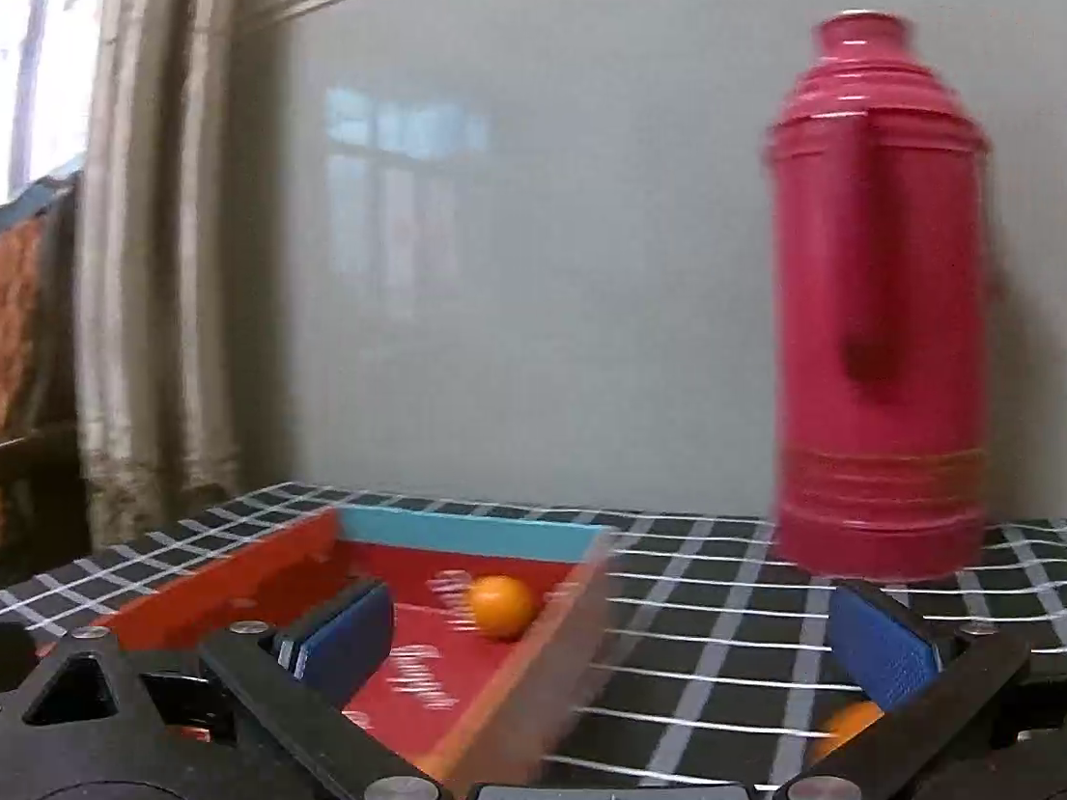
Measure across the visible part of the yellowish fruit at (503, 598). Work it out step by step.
True span ≈ 3.2 cm
Edges: (503, 575), (503, 639)
Apparent span = 639 − 575 = 64 px
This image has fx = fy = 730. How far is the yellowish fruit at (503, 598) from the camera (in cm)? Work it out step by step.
Depth = focal length × true span / apparent span = 730 × 3.2 / 64 = 36.5 cm
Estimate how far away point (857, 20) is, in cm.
39.8
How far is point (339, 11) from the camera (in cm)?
65.7
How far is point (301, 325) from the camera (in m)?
0.71
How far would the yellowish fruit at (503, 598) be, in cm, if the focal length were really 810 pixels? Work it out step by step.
Depth = focal length × true span / apparent span = 810 × 3.2 / 64 = 40.5 cm
